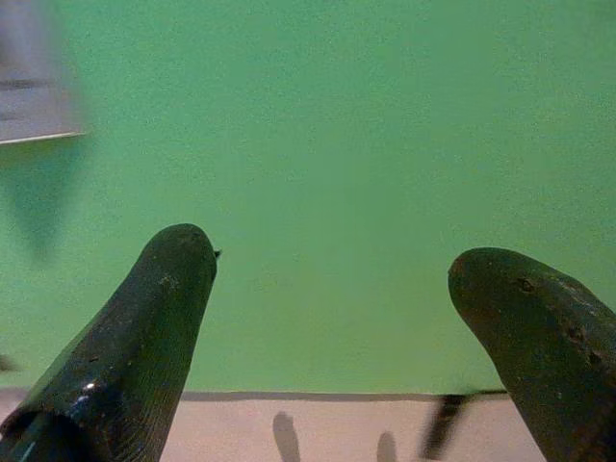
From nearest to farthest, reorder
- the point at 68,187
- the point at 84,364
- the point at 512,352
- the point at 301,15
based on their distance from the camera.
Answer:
1. the point at 84,364
2. the point at 512,352
3. the point at 301,15
4. the point at 68,187

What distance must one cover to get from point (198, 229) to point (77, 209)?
0.114m

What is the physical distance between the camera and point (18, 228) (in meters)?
0.181

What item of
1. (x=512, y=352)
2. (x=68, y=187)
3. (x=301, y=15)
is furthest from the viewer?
(x=68, y=187)

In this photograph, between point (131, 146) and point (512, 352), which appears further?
point (131, 146)

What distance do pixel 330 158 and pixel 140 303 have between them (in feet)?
0.417

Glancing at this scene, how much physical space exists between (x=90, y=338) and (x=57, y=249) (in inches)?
6.18

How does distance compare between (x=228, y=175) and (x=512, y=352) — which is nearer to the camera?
(x=512, y=352)

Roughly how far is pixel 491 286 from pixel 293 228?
4.88 inches

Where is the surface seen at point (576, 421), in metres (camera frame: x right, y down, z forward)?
(0.044, 0.032, 0.065)

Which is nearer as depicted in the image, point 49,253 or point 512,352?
point 512,352

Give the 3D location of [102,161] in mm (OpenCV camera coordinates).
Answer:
(-90, -29, 170)

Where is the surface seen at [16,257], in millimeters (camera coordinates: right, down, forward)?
(-144, 15, 192)

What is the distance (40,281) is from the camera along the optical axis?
7.94 inches

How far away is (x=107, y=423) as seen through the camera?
0.055 m

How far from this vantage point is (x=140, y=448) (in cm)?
6.2

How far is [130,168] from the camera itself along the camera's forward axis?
173 mm

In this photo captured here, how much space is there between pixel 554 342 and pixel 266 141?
13.4cm

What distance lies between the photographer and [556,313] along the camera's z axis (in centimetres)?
6.8

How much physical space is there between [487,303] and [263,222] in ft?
0.413

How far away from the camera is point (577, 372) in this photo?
0.064 metres

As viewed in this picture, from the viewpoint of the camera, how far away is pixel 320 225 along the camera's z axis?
7.81 inches

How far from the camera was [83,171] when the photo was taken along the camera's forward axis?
0.171 metres
